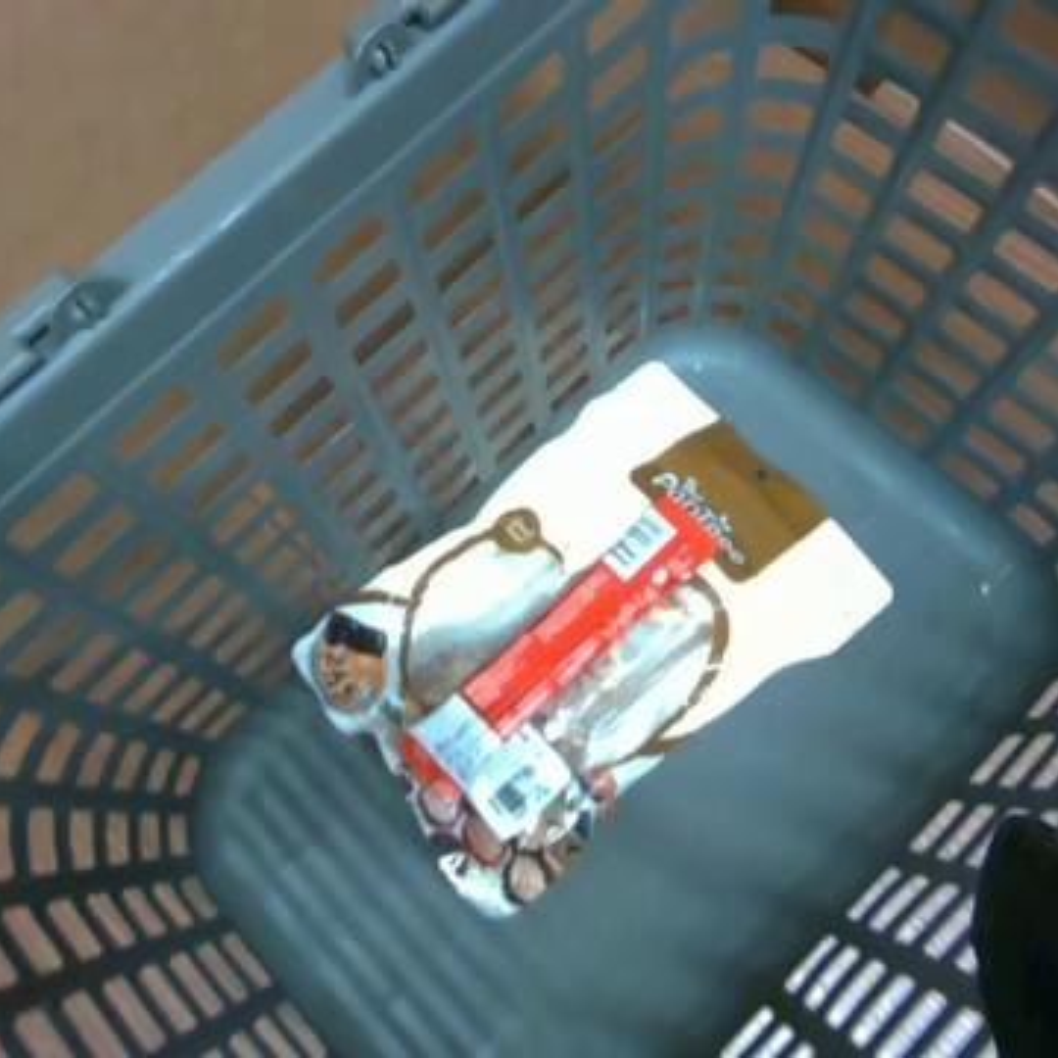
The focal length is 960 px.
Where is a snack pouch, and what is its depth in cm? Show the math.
Pixel: (527, 659)
Edges: (399, 783), (777, 469)
Span in pixels = sqrt((777 - 399)**2 + (783 - 469)**2) = 491 px
True span ~ 21.8 cm
Distance = focal length * true span / span in pixels = 960 * 21.8 / 491 = 42.6 cm
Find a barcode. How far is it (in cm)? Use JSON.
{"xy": [650, 530], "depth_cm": 41.2}
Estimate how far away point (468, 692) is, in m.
0.389
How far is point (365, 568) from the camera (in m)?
0.408
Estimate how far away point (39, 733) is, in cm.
30.8
